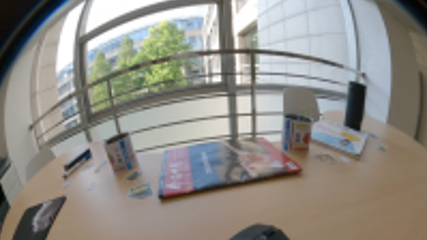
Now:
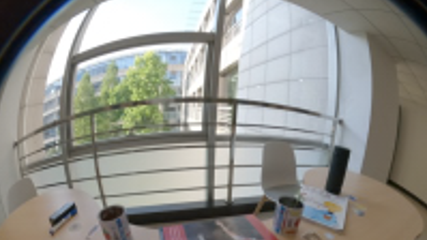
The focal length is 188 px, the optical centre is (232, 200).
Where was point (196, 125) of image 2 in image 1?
[215, 76]
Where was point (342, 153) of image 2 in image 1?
[357, 88]
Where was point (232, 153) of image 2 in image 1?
[254, 101]
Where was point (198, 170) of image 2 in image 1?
[220, 119]
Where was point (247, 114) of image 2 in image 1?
[267, 64]
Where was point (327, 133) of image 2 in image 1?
hidden
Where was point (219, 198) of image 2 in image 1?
hidden
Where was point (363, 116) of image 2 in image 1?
[385, 71]
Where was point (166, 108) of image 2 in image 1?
[182, 63]
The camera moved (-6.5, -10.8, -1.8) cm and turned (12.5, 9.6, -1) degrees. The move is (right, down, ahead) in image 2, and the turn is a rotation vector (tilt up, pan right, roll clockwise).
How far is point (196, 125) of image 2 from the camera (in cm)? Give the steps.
In image 1: (215, 76)
Lens distortion: too large to triangulate
Depth ≈ 162.1 cm
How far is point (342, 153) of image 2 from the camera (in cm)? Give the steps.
In image 1: (357, 88)
Lens distortion: too large to triangulate
Depth ≈ 67.8 cm
